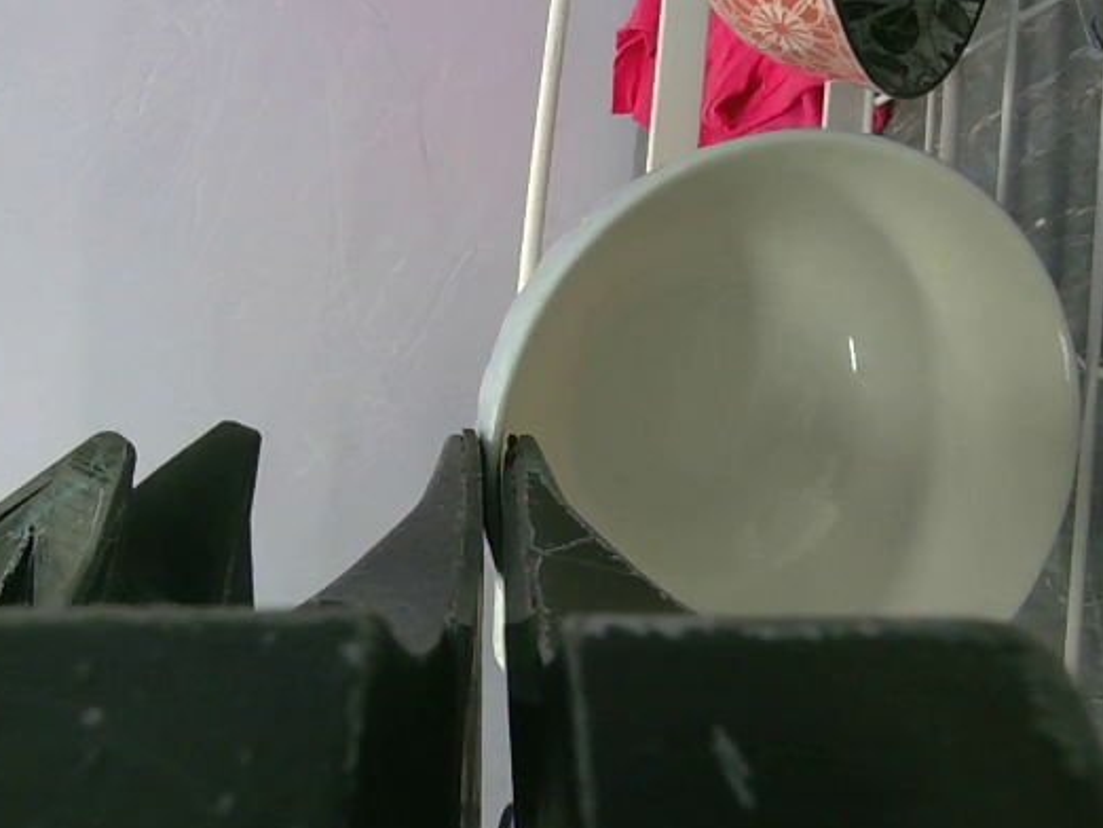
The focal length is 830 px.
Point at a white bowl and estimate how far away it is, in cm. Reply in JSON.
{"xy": [787, 370], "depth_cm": 17.9}
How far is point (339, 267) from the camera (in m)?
0.615
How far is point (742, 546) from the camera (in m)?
0.185
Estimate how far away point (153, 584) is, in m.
0.247
